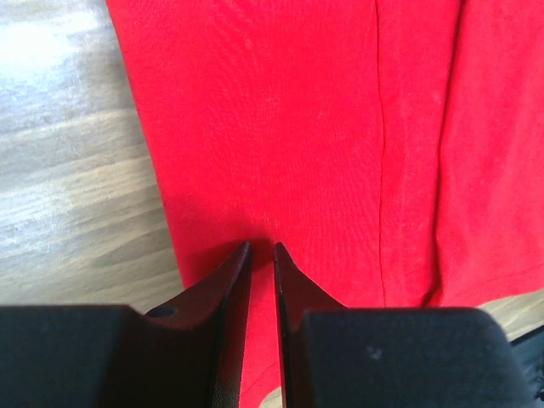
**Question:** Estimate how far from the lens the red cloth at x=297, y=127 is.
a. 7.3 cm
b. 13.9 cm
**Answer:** b

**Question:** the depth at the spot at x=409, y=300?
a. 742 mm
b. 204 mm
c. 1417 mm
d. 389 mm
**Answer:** b

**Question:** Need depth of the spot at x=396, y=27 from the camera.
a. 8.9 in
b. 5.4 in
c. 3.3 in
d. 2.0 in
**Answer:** b

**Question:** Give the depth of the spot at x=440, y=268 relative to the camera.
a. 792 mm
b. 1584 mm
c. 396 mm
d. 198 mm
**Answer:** d

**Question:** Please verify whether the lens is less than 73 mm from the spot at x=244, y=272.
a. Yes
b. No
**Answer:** b

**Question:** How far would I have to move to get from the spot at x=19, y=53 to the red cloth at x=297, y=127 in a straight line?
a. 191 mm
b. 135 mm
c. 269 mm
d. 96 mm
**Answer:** d

